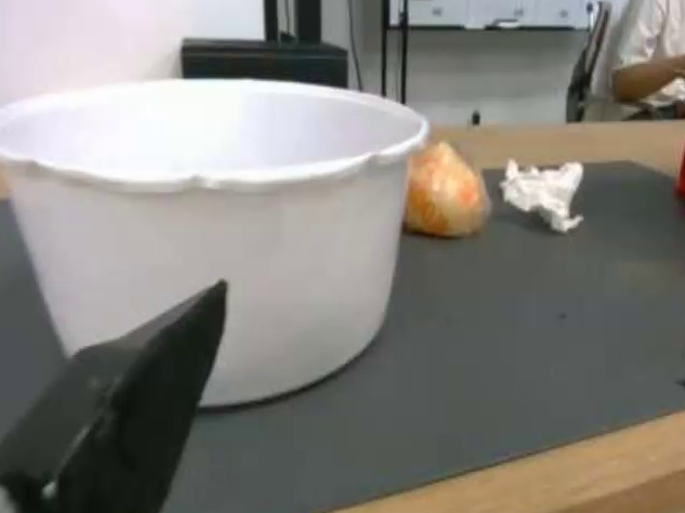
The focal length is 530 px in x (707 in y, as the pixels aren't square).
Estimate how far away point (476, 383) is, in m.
0.281
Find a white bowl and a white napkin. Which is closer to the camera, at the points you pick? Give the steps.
White bowl: at (156, 191), depth ≈ 19.1 cm
White napkin: at (545, 193), depth ≈ 48.0 cm
Comparison: 19.1 < 48.0
Answer: white bowl
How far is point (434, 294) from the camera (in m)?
0.361
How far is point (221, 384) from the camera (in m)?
0.236
